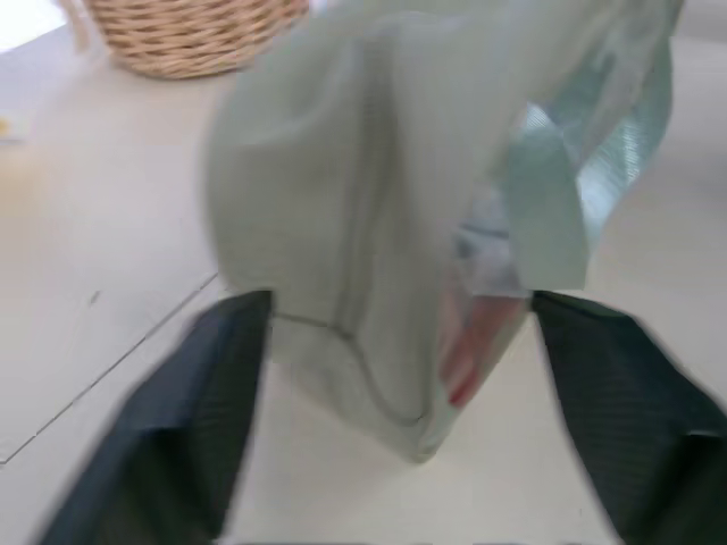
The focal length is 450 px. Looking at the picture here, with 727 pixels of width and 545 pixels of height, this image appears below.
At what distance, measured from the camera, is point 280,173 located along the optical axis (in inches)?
4.24

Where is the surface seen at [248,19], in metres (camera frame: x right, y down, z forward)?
(-0.095, -0.209, 0.363)

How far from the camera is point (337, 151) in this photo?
4.03 inches

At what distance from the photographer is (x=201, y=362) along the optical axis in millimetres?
67

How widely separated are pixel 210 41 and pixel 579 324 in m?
0.380

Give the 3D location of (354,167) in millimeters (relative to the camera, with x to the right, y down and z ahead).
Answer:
(-2, -25, 103)

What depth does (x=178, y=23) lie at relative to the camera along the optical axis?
1.122ft

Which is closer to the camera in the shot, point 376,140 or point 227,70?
point 376,140

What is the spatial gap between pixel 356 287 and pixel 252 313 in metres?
0.035

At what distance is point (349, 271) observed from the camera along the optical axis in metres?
0.117

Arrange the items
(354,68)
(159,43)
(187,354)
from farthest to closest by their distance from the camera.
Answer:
1. (159,43)
2. (354,68)
3. (187,354)

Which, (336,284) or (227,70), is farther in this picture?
(227,70)

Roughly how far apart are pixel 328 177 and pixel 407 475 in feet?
0.384

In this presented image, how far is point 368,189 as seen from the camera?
0.104m

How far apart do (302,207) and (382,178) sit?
2.2cm

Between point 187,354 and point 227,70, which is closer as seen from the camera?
point 187,354

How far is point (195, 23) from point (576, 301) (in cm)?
37.1

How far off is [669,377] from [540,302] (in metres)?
0.036

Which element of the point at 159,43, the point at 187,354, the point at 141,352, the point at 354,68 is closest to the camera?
the point at 187,354

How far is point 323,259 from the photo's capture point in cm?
11.6

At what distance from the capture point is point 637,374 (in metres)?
0.067

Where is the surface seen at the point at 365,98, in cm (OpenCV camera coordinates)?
(0.0, -3.8, 9.6)

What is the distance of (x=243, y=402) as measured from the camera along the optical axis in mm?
79
